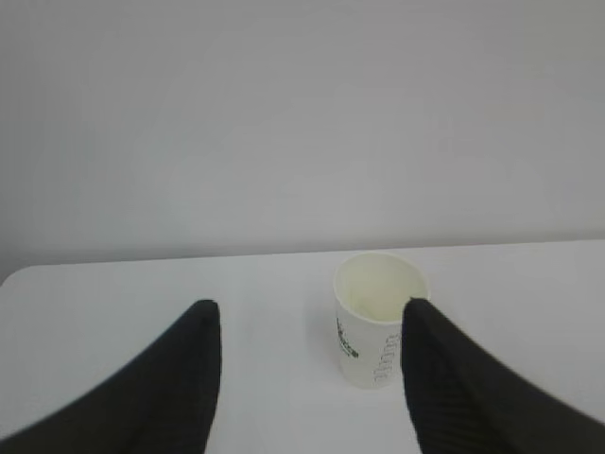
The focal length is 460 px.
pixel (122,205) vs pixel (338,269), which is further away Pixel (122,205)
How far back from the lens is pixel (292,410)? 439 millimeters
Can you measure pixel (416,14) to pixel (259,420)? 408 millimeters
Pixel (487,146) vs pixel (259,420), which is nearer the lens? Pixel (259,420)
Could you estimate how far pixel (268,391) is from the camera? 453 millimeters
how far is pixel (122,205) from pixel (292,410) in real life 319 millimeters
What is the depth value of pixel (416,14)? 448 millimeters
